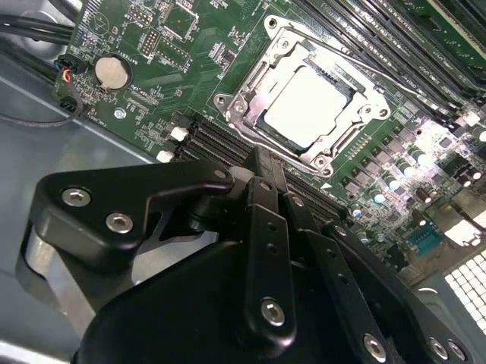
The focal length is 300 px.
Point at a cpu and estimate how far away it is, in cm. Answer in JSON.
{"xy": [308, 107], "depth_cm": 19.5}
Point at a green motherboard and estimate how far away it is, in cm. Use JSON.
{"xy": [152, 54], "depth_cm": 18.8}
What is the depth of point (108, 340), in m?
0.05
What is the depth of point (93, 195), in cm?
7.5
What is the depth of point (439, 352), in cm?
7.5
